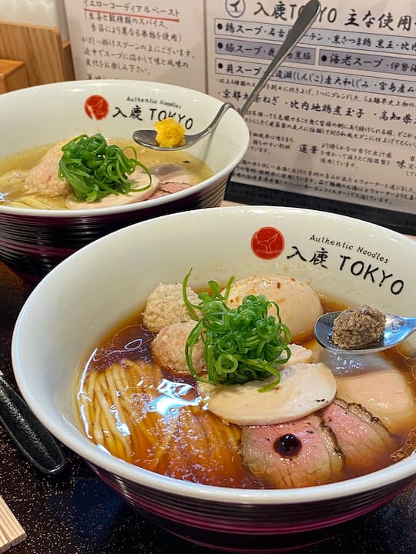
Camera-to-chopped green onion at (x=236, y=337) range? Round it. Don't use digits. Forty-two centimetres
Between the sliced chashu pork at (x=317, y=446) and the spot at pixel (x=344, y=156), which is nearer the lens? The sliced chashu pork at (x=317, y=446)
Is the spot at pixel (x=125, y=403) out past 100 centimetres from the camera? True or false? False
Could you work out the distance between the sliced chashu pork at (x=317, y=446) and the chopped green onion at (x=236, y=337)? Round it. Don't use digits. Seven centimetres
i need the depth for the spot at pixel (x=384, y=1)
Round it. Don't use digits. Fifty-four centimetres
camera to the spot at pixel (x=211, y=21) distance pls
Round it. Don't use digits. Sixty-one centimetres
